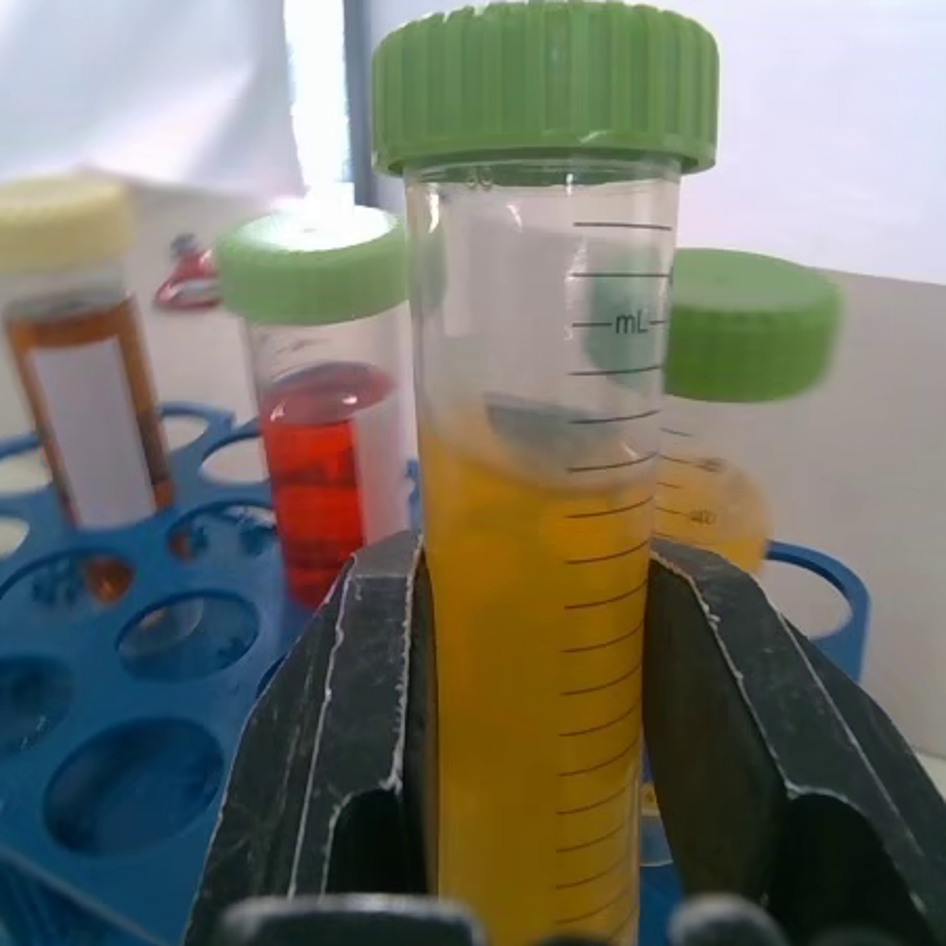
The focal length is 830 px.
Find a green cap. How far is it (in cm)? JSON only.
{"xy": [540, 74], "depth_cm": 6.6}
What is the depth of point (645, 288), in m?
0.08
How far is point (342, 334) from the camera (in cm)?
14.9
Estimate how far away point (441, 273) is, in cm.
7.7
